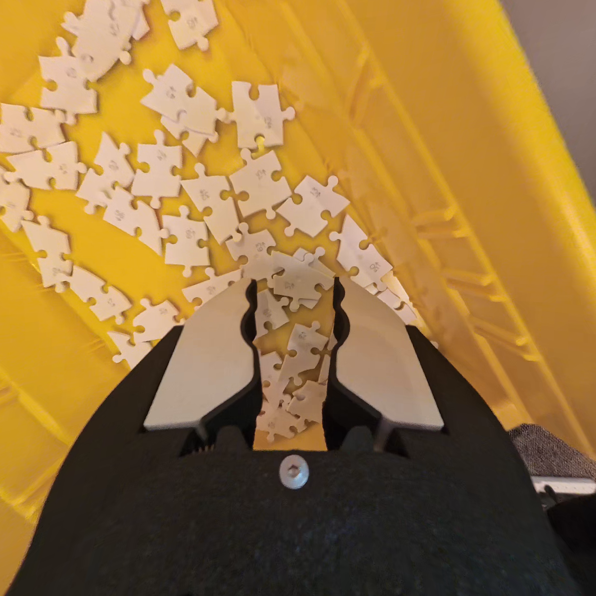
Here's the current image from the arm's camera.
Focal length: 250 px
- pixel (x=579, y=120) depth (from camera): 0.127 metres
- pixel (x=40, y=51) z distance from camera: 0.128 metres
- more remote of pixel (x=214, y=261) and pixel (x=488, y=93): pixel (x=214, y=261)
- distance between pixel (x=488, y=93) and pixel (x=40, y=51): 0.206 metres
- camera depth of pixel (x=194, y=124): 0.132 metres
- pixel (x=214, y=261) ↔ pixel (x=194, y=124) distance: 0.072 metres
